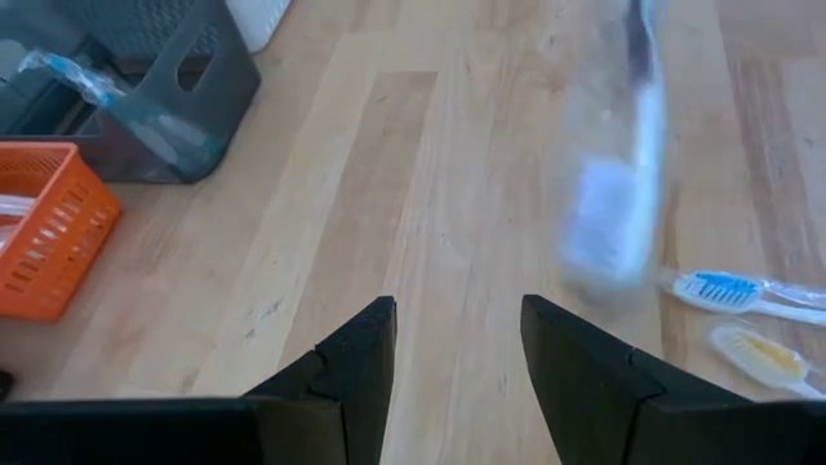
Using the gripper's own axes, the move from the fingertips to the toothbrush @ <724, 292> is 12.8 cm right, 3.2 cm down and 7.0 cm forward.
